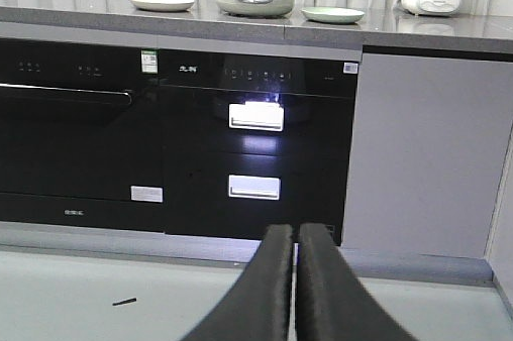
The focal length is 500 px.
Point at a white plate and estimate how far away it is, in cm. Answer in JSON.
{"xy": [148, 1], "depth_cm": 150.3}
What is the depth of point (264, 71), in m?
1.461
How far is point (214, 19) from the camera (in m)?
1.454
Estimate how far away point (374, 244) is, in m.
1.658
